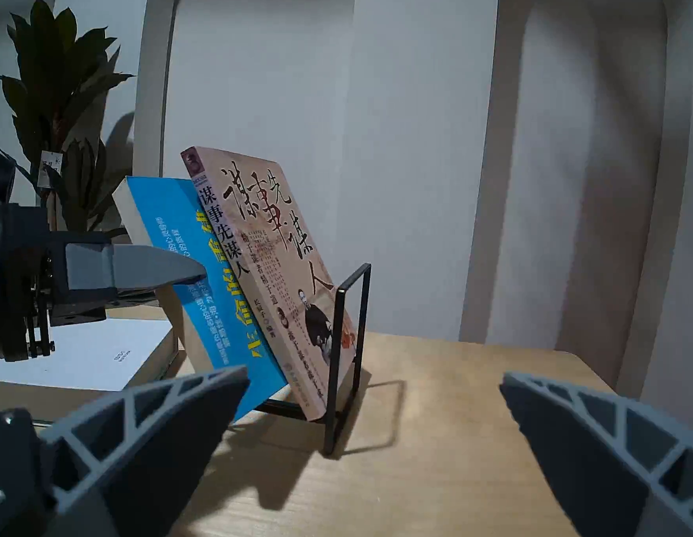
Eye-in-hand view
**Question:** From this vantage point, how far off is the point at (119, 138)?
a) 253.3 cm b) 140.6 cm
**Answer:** b)

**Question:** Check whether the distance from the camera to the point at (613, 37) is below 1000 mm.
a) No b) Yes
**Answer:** a)

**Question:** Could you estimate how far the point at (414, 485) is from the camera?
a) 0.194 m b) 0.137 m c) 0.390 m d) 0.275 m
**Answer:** d)

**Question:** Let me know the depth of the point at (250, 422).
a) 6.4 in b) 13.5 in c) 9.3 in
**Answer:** b)

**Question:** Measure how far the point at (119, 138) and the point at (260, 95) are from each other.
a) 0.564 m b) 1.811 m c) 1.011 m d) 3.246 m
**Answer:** a)

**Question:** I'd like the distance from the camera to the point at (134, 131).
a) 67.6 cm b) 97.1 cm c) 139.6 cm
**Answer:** c)

